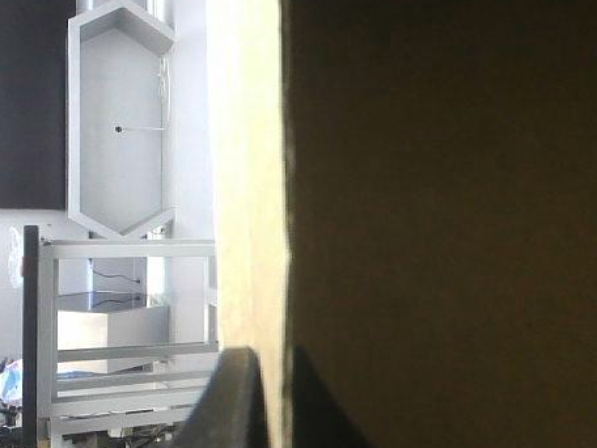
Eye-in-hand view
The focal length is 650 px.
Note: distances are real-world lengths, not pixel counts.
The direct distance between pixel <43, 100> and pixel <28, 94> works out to 0.09 m.
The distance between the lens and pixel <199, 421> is 0.09 m.
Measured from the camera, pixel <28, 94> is 3.90 m away.
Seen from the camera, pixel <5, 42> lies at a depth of 3.87 m.
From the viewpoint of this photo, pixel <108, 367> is 3.53 m away.
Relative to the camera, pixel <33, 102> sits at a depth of 3.91 m.
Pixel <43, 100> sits 3.94 m from the camera.
